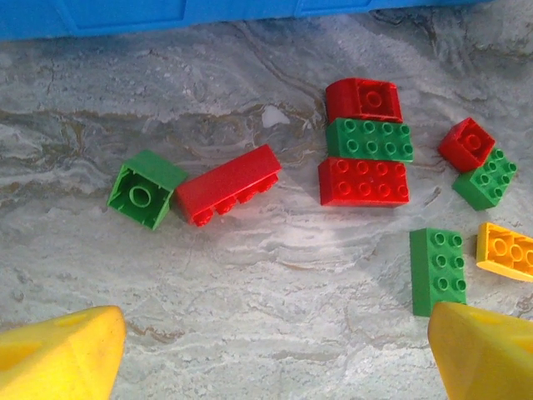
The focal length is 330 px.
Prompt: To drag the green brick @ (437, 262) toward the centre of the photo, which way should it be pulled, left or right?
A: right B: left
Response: B

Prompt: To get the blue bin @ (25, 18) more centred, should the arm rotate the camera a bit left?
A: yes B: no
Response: A

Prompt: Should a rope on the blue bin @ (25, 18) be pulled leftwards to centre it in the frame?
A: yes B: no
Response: B

